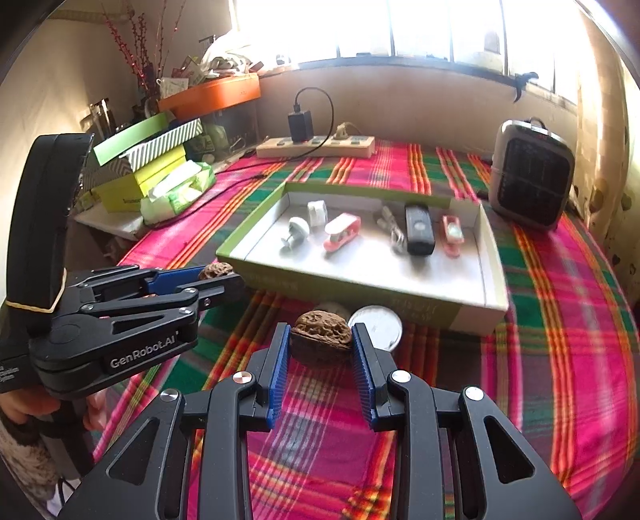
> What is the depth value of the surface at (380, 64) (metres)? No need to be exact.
About 0.42 m from the camera.
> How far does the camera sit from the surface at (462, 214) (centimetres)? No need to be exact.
Estimated at 24 cm.
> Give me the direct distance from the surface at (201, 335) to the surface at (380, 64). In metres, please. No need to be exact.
Around 0.63 m.
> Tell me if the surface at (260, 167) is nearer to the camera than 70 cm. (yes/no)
Yes.
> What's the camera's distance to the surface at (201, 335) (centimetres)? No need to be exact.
Approximately 19 cm.
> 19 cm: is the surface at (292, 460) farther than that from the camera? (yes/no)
No.
